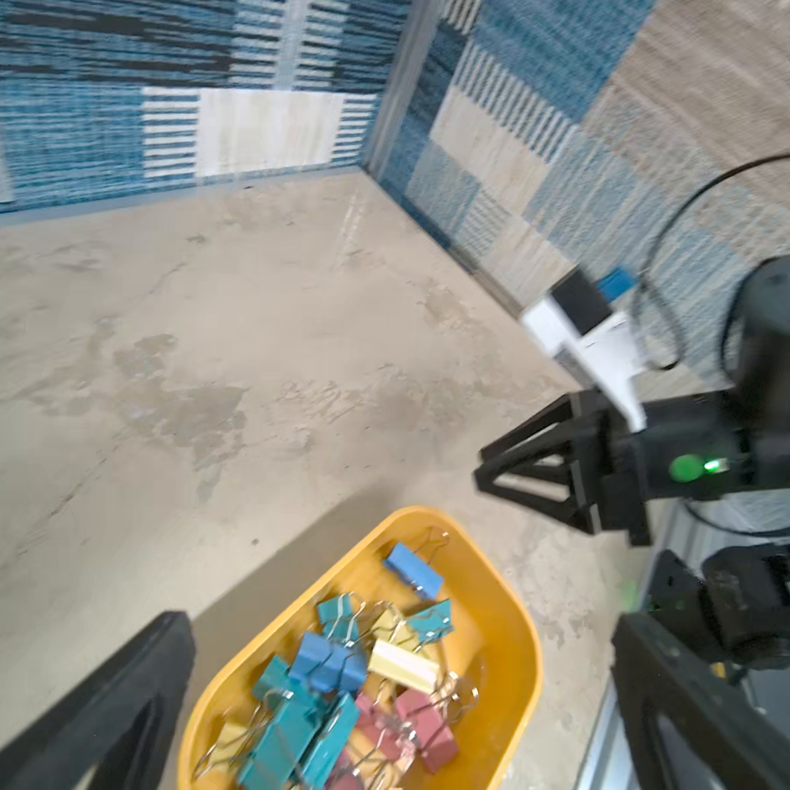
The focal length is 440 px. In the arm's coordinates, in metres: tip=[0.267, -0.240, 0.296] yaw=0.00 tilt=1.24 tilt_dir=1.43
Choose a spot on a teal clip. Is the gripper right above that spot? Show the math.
Teal clip: at (324, 752)
Going straight down, the gripper lands at: (240, 754)
Gap right in the picture: about 0.050 m
Gap up in the picture: about 0.001 m
Picture right, in the arm's axes = (cos(yaw), sin(yaw)) = (cos(0.00), sin(0.00)) = (1.000, 0.000)
Picture up, in the arm's axes = (-sin(yaw), cos(yaw)) = (0.000, 1.000)
Move = gap right * picture right + gap up * picture up = 0.050 * (1.000, 0.000) + 0.001 * (0.000, 1.000) = (0.050, 0.001) m
New position = tip + move = (0.267, -0.240) + (0.050, 0.001) = (0.317, -0.239) m
Distance to move = sqrt(0.050^2 + 0.001^2) = 0.050 m
Lined up (within 0.02 m)? 0.050 >= 0.02, so no
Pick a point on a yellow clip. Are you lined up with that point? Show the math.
Yellow clip: at (395, 662)
Going straight down, the gripper lands at: (240, 754)
Gap right in the picture: about 0.090 m
Gap up in the picture: about 0.049 m
Picture right, in the arm's axes = (cos(yaw), sin(yaw)) = (cos(0.00), sin(0.00)) = (1.000, 0.000)
Picture up, in the arm's axes = (-sin(yaw), cos(yaw)) = (0.000, 1.000)
Move = gap right * picture right + gap up * picture up = 0.090 * (1.000, 0.000) + 0.049 * (0.000, 1.000) = (0.090, 0.049) m
New position = tip + move = (0.267, -0.240) + (0.090, 0.049) = (0.357, -0.191) m
Distance to move = sqrt(0.090^2 + 0.049^2) = 0.102 m
Lined up (within 0.02 m)? 0.102 >= 0.02, so no
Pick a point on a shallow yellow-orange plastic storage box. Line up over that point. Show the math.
Shallow yellow-orange plastic storage box: at (491, 646)
Going straight down, the gripper lands at: (240, 754)
Gap right in the picture: about 0.189 m
Gap up in the picture: about 0.074 m
Picture right, in the arm's axes = (cos(yaw), sin(yaw)) = (cos(0.00), sin(0.00)) = (1.000, 0.000)
Picture up, in the arm's axes = (-sin(yaw), cos(yaw)) = (0.000, 1.000)
Move = gap right * picture right + gap up * picture up = 0.189 * (1.000, 0.000) + 0.074 * (0.000, 1.000) = (0.189, 0.074) m
New position = tip + move = (0.267, -0.240) + (0.189, 0.074) = (0.456, -0.166) m
Distance to move = sqrt(0.189^2 + 0.074^2) = 0.203 m
Lined up to begin with (within 0.02 m)? 0.203 >= 0.02, so no
